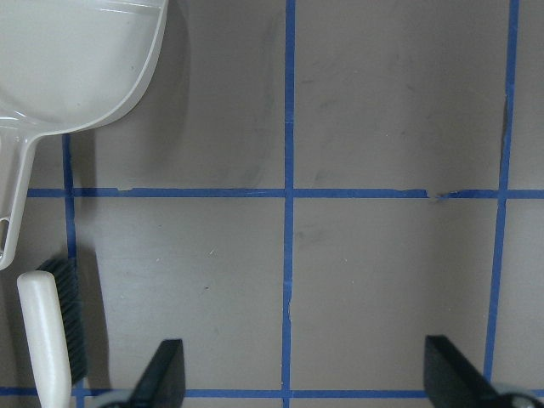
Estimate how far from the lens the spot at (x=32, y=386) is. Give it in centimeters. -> ~47.0 cm
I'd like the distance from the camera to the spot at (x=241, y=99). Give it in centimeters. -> ~42.8 cm
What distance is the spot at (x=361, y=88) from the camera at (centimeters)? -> ~42.7 cm
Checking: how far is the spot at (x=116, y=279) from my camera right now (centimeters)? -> ~45.4 cm
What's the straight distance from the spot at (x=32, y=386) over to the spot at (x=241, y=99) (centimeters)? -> ~42.0 cm
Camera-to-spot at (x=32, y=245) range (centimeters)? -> ~44.9 cm
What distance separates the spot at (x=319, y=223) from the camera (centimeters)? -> ~44.6 cm
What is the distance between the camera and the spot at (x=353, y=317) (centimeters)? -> ~45.9 cm
